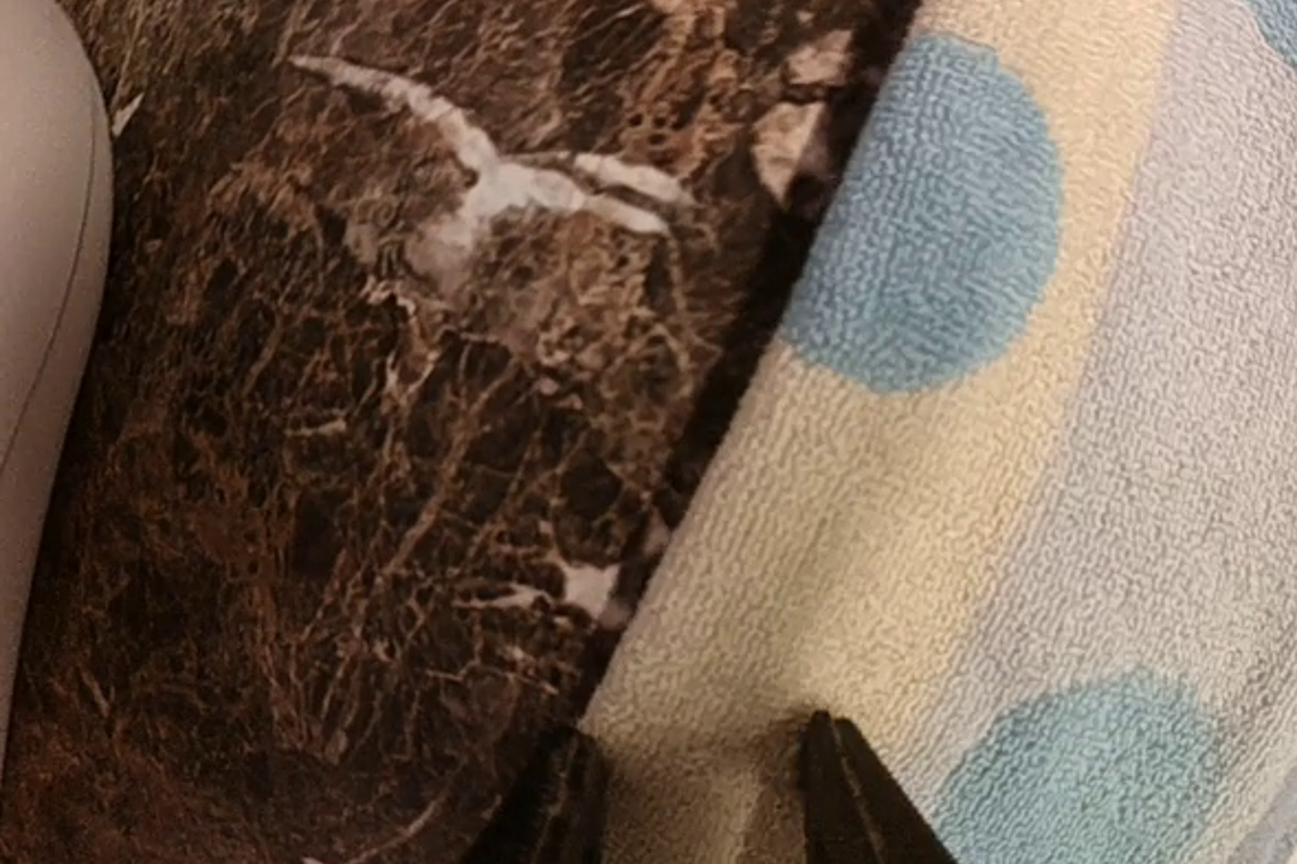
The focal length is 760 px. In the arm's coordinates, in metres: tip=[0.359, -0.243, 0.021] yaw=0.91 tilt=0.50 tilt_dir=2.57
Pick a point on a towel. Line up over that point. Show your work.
Towel: pixel (1047, 513)
Spot straight below the gripper: (703, 756)
Error right in the image ≈ 0.045 m
Error up in the image ≈ 0.033 m
Image right, in the arm's axes = (cos(yaw), sin(yaw)) = (cos(0.91), sin(0.91)) = (0.614, 0.790)
Image up, in the arm's axes = (-sin(yaw), cos(yaw)) = (-0.790, 0.614)
Move = error right × image right + error up × image up = 0.045 × (0.614, 0.790) + 0.033 × (-0.790, 0.614) = (0.002, 0.056) m
Goal = tip + move = (0.359, -0.243) + (0.002, 0.056) = (0.361, -0.187) m
Length of the move = √(0.002² + 0.056²) = 0.056 m
Lined up already (within 0.02 m)? 0.056 ≥ 0.02, so no
